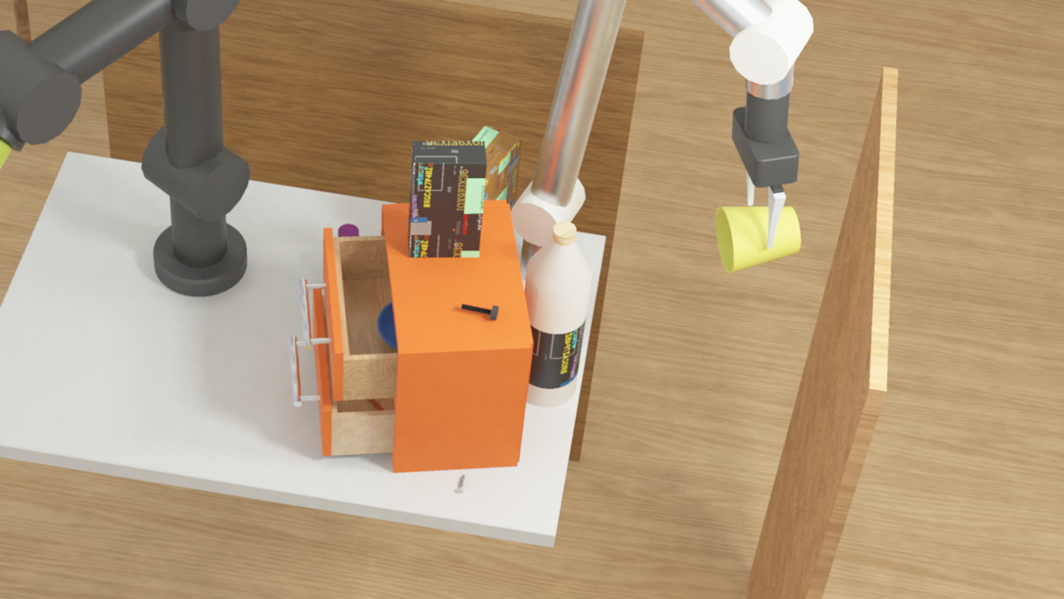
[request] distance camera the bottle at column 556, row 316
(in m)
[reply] 2.81 m.
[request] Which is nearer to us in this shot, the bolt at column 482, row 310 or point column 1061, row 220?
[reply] The bolt at column 482, row 310.
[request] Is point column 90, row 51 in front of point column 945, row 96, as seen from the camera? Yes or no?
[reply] Yes.
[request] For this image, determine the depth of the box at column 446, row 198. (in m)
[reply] 2.71 m.
